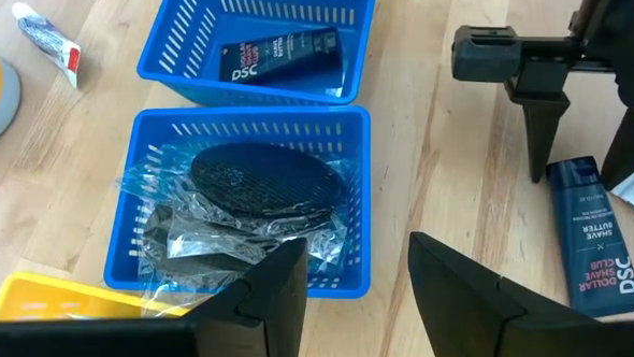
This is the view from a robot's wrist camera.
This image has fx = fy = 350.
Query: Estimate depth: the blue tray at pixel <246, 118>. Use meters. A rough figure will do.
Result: 0.22
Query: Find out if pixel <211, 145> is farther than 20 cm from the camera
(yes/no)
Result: yes
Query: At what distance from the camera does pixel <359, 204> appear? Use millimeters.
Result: 205
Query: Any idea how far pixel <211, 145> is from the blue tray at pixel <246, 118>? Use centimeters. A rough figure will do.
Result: 4
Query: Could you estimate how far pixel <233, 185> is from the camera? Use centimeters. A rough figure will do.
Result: 20
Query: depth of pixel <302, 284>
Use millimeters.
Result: 89
